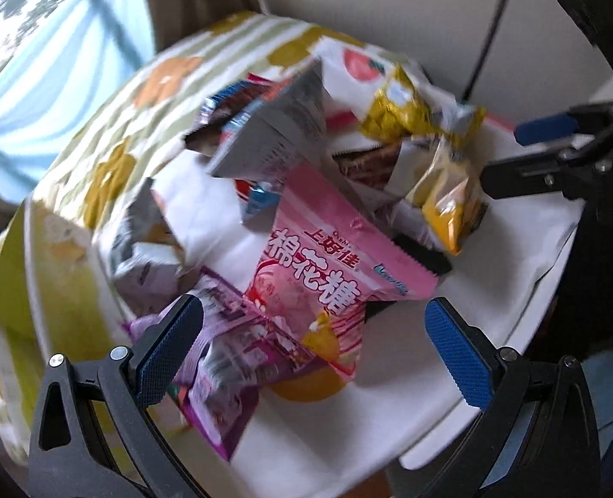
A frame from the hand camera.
Can you tell if the surface at 236,37 is closer to the camera than the surface at 191,152?
A. Yes B. No
Answer:
B. No
Does the surface at 447,326 appear closer to the camera than the surface at 486,229 in this picture?
A. Yes B. No
Answer:
A. Yes
How far away does the surface at 516,238 sit from the point where this was shot?
A. 34 cm B. 20 cm
Answer:
B. 20 cm
Which one is farther, camera-wise: the surface at 135,382 or the surface at 168,154?
A. the surface at 168,154 B. the surface at 135,382
Answer:
A. the surface at 168,154
If you stretched a string from the surface at 191,152 straight to the surface at 516,238, how long would it be?
A. 43 cm B. 64 cm
Answer:
A. 43 cm
Estimate how far the surface at 486,229 lies from the surface at 135,382 in the physical scene.
A. 6 cm B. 29 cm C. 60 cm D. 13 cm
Answer:
B. 29 cm
